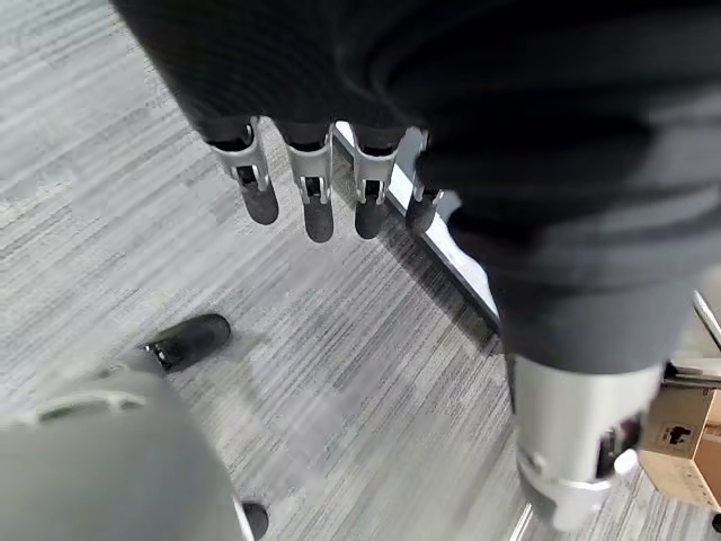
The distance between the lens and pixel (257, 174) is 13.6 cm.
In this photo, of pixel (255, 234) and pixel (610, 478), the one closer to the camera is pixel (610, 478).
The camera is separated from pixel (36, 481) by 18.3 cm.
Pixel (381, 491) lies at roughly 62.0 cm from the camera.
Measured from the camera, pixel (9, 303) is 45.6 cm away.
